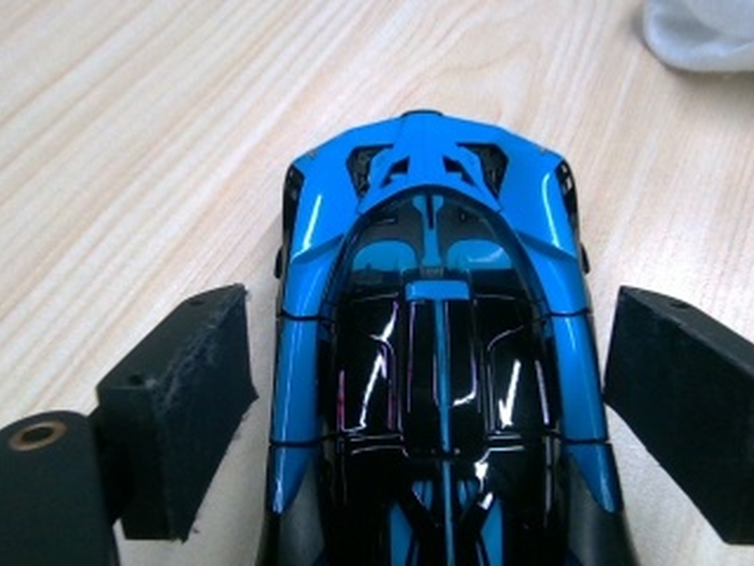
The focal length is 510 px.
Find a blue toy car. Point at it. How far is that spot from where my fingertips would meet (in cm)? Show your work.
Where the fingertips would meet: at (427, 317), depth ≈ 11.4 cm
Blue toy car: at (441, 465), depth ≈ 7.2 cm
Ahead = object depth − fingertip depth = 7.2 − 11.4 = -4.2 cm
Right of the fingertips ≈ -0.1 cm
Down from the fingertips ≈ 1.8 cm
Straight-line distance = √(ahead² + right² + down²) = √((-4.2)² + (-0.1)² + 1.8²) = 4.6 cm
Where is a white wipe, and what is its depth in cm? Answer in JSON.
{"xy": [705, 34], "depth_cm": 15.0}
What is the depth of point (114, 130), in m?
0.160
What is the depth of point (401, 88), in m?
0.161
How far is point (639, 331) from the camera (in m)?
0.083
